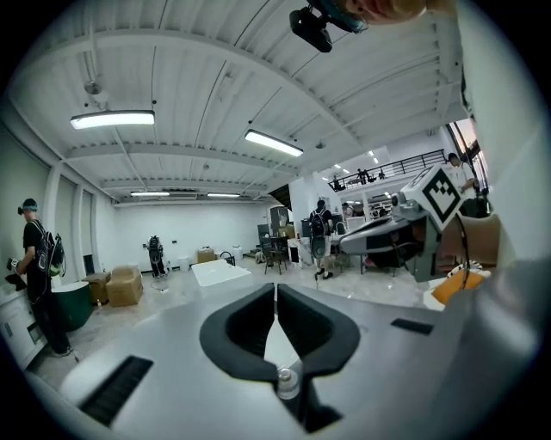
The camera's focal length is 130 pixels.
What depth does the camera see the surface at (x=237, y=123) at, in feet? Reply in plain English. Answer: 6.0 ft.
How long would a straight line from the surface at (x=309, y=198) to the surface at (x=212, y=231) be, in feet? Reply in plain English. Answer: Roughly 12.7 ft.
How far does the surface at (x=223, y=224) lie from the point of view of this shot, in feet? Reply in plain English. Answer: 16.9 ft or so.
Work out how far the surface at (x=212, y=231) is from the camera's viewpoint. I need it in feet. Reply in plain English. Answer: That's 16.0 ft.
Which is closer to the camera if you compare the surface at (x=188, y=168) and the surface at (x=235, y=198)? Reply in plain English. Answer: The surface at (x=188, y=168) is closest.
